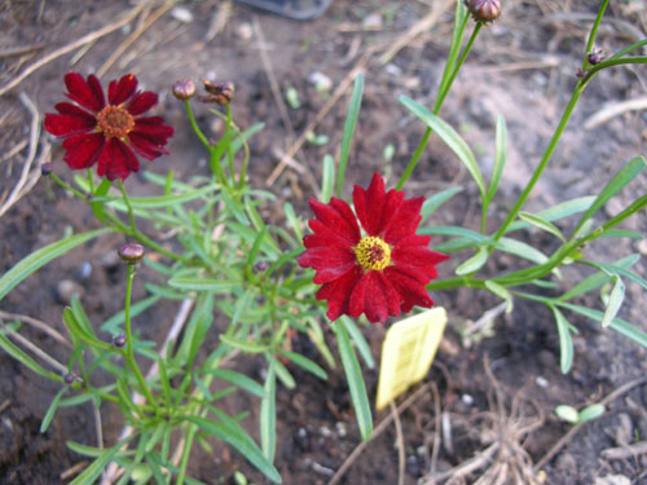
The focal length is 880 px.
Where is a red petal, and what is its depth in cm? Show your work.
Location: (370, 204)
Edge pixels: (369, 234), (373, 175)
Size in the image = √((373 − 369)² + (234 − 175)²) = 59 px
Physical size ≈ 1.7 cm
Depth = focal length × physical size / size in the image = 880 × 1.7 / 59 = 25.4 cm
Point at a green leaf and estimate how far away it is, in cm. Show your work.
Location: (350, 131)
Edge pixels: (337, 195), (360, 74)
Size in the image = √((360 − 337)² + (195 − 74)²) = 123 px
Physical size ≈ 4.2 cm
Depth = focal length × physical size / size in the image = 880 × 4.2 / 123 = 30.0 cm
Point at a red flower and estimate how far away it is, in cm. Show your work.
Location: (370, 255)
Edge pixels: (340, 199), (399, 314)
Size in the image = √((399 − 340)² + (314 − 199)²) = 129 px
Physical size ≈ 3.7 cm
Depth = focal length × physical size / size in the image = 880 × 3.7 / 129 = 25.2 cm
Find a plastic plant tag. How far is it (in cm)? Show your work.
Location: (408, 353)
Edge pixels: (375, 408), (436, 307)
Size in the image = √((436 − 375)² + (408 − 307)²) = 118 px
Physical size ≈ 4.0 cm
Depth = focal length × physical size / size in the image = 880 × 4.0 / 118 = 29.8 cm
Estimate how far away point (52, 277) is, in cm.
36.1
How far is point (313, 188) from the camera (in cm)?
40.2
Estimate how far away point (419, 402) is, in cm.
33.9
